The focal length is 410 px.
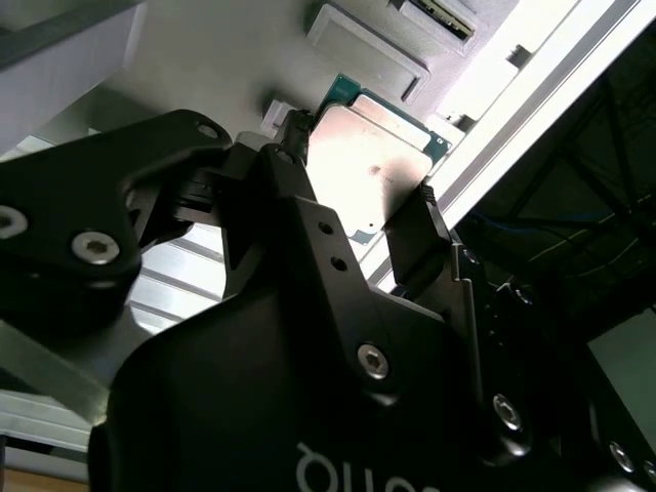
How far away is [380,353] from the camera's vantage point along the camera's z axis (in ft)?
0.231

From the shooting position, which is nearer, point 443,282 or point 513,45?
point 443,282

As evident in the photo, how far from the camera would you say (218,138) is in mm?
107

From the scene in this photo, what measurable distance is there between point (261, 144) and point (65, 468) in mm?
1083

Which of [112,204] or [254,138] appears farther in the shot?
[254,138]

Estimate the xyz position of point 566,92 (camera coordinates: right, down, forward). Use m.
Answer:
(0.125, -0.079, 0.208)

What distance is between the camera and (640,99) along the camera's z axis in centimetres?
101.5

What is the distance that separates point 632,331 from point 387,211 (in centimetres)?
120.1

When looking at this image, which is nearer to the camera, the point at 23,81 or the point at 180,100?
the point at 23,81

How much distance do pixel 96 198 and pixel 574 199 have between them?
1357mm

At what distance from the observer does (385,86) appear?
18.9 centimetres

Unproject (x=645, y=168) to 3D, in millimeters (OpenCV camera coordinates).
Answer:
(907, -216, 1139)

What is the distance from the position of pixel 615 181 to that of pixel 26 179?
139.3cm

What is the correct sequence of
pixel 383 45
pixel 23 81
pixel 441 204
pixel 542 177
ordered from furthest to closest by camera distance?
pixel 542 177, pixel 441 204, pixel 383 45, pixel 23 81

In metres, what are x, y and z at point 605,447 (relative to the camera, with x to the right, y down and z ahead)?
(0.059, 0.043, 0.084)

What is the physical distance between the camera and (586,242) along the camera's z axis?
1.302 meters

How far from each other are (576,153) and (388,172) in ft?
3.841

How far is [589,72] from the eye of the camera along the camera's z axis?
0.660 feet

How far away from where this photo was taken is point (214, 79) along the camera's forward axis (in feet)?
0.651

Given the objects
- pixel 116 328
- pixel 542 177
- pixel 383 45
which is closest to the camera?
pixel 116 328

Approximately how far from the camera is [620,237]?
1.291 metres

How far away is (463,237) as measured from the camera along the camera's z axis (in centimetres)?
127.9

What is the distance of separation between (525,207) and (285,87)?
1177mm
